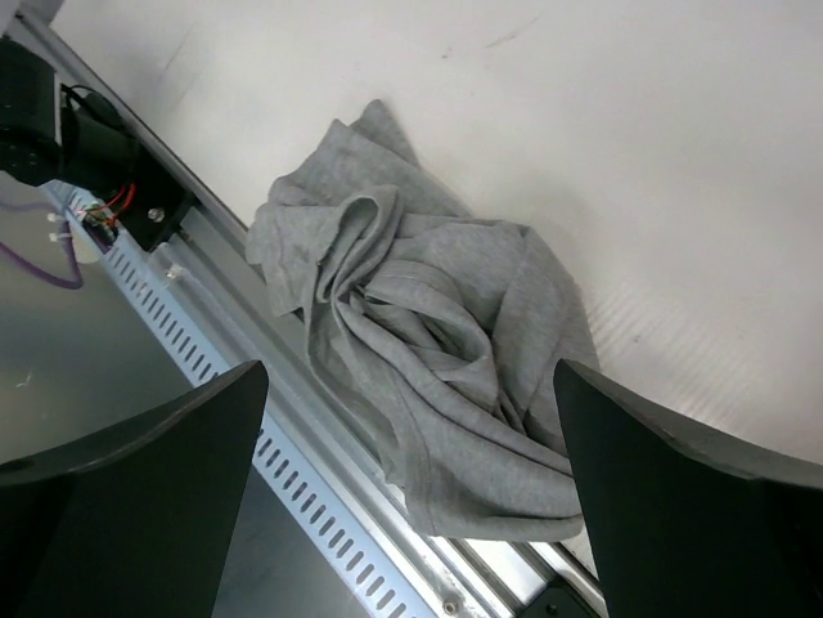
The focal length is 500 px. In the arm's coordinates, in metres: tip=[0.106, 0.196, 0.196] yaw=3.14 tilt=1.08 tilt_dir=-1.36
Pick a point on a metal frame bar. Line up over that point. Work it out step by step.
Metal frame bar: at (198, 276)
Spot straight below the gripper: (512, 385)
Error right in the picture ≈ -0.275 m
Error up in the picture ≈ 0.098 m
Picture right, in the arm's axes = (cos(yaw), sin(yaw)) = (cos(3.14), sin(3.14)) = (-1.000, 0.002)
Picture up, in the arm's axes = (-sin(yaw), cos(yaw)) = (-0.002, -1.000)
Move = error right × picture right + error up × picture up = -0.275 × (-1.000, 0.002) + 0.098 × (-0.002, -1.000) = (0.275, -0.099) m
New position = tip + move = (0.106, 0.196) + (0.275, -0.099) = (0.381, 0.097) m
Distance to move = √(0.275² + (-0.099)²) = 0.292 m
Lined up before the move (within 0.02 m)? 0.292 ≥ 0.02, so no
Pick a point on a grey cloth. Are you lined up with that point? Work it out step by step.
Grey cloth: at (441, 316)
Spot straight below the gripper: (512, 385)
Error right in the picture ≈ -0.031 m
Error up in the picture ≈ 0.038 m
Picture right, in the arm's axes = (cos(yaw), sin(yaw)) = (cos(3.14), sin(3.14)) = (-1.000, 0.002)
Picture up, in the arm's axes = (-sin(yaw), cos(yaw)) = (-0.002, -1.000)
Move = error right × picture right + error up × picture up = -0.031 × (-1.000, 0.002) + 0.038 × (-0.002, -1.000) = (0.031, -0.038) m
New position = tip + move = (0.106, 0.196) + (0.031, -0.038) = (0.137, 0.158) m
Distance to move = √(0.031² + (-0.038)²) = 0.049 m
Lined up (within 0.02 m)? 0.049 ≥ 0.02, so no
